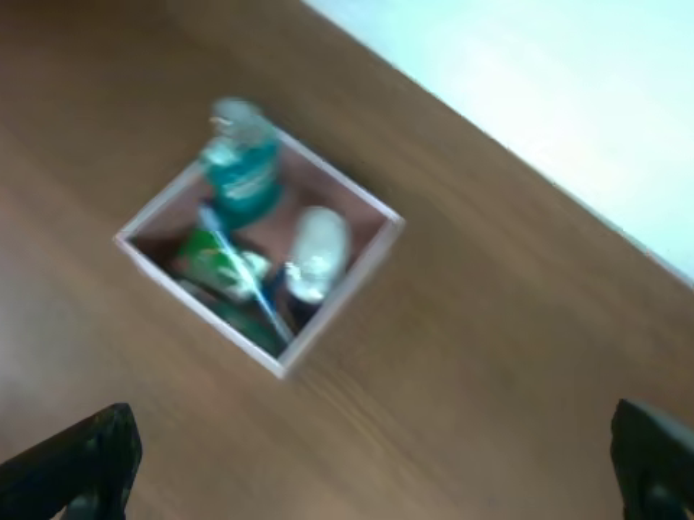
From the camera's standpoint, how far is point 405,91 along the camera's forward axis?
665 millimetres

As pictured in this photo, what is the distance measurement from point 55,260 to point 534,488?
563mm

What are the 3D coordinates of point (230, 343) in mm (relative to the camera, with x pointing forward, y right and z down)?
(503, -123, 88)

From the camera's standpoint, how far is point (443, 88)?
0.649 m

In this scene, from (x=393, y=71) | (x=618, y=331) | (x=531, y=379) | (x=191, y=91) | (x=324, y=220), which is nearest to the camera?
(x=324, y=220)

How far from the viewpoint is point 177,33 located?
0.655 m

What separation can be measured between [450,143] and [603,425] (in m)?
0.396

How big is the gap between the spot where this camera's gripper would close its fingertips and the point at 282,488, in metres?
0.411

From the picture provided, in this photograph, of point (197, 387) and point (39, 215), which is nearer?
point (197, 387)

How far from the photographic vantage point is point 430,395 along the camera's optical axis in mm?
505

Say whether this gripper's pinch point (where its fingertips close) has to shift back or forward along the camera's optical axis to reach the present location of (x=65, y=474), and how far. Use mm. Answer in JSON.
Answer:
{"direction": "back", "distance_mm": 19}

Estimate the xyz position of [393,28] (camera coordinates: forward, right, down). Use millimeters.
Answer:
(631, 65, -315)

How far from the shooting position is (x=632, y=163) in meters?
0.537

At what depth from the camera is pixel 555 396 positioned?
1.708 ft

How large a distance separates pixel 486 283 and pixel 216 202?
327 millimetres

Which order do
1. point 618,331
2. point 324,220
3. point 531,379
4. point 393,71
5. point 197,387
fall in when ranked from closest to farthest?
point 324,220, point 197,387, point 531,379, point 618,331, point 393,71

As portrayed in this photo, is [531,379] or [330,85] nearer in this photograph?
[531,379]

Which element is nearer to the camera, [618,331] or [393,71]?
[618,331]

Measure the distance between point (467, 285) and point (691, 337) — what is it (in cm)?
29.7

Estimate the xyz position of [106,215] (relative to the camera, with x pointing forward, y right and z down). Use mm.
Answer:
(541, -273, -50)

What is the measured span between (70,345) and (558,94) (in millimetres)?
601

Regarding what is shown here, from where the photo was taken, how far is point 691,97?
443mm

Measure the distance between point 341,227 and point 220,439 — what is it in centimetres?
24.1

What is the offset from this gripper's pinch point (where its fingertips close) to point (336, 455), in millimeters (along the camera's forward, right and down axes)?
(377, -14, 162)

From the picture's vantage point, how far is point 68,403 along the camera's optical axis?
0.463 meters

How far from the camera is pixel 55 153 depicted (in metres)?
0.563

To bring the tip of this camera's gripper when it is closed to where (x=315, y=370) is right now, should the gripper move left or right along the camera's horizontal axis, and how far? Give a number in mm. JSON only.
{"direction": "left", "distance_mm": 36}
